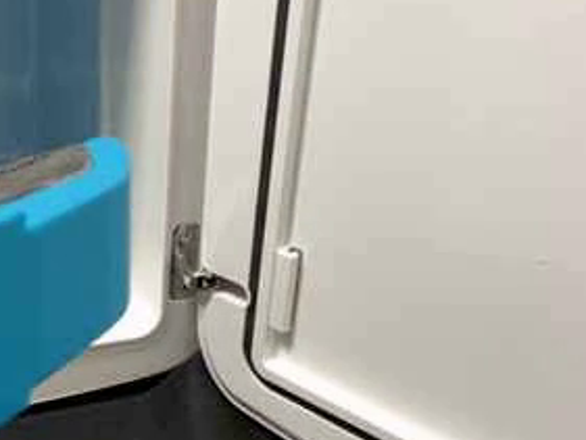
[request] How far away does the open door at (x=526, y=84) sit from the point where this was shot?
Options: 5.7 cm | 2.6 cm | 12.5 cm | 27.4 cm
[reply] 27.4 cm
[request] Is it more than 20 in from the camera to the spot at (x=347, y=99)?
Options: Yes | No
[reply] No
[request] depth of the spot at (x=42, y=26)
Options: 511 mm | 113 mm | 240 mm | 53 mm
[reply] 511 mm
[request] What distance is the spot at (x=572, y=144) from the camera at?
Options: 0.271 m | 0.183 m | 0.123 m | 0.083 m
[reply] 0.271 m
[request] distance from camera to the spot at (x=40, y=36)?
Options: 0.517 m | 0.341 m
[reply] 0.517 m
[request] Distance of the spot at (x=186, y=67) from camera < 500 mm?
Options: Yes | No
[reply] Yes
